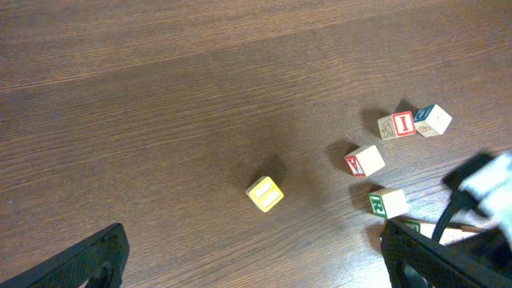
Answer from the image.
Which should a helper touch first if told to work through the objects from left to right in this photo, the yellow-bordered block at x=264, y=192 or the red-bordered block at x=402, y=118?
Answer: the yellow-bordered block
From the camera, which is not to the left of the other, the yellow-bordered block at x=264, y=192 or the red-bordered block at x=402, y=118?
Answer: the red-bordered block
